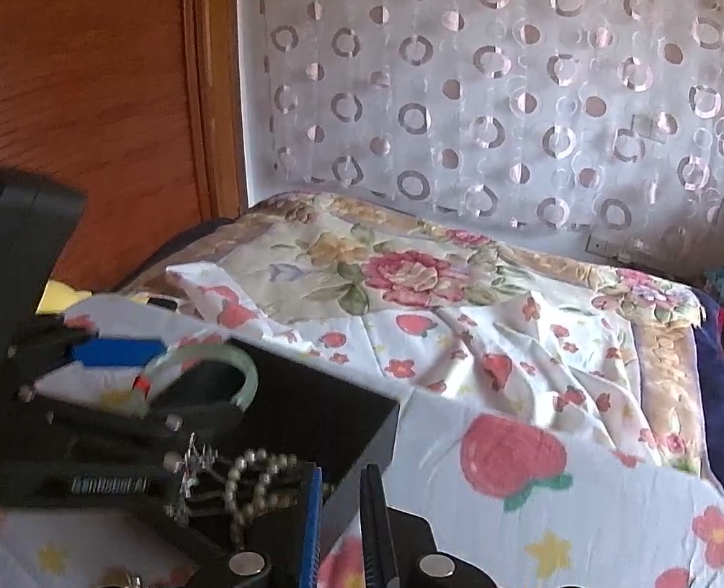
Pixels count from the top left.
Q1. Does point (135, 466) appear closer to the camera than point (188, 201) in this picture?
A1. yes

Q2. Does point (231, 456) appear closer to the camera than point (130, 191) in this picture?
A2. yes

Q3. Does point (521, 115) appear closer to the camera than point (19, 362) in this picture?
A3. no

Q4. is point (537, 241) further away than 1000 mm from cam
A4. yes

Q5. How far is point (188, 201) located from point (135, 466)?
A5. About 1270 mm, straight-line.

